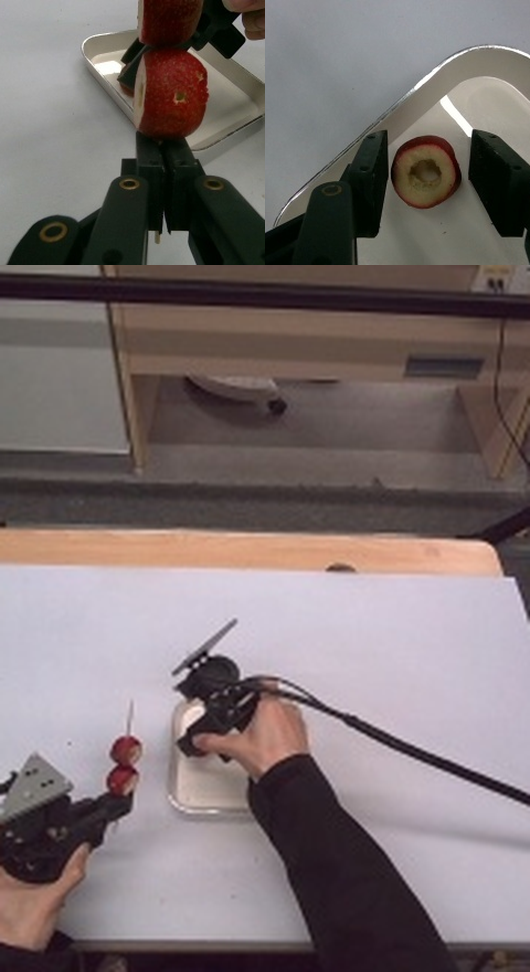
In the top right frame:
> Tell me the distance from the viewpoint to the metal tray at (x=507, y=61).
approximately 4.1 inches
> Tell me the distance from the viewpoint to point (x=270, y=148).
approximately 5.6 inches
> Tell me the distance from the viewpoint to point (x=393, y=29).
approximately 5.3 inches
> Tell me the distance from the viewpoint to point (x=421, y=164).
approximately 3.9 inches
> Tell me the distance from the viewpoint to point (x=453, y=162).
approximately 3.7 inches
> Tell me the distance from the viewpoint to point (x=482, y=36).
approximately 4.8 inches
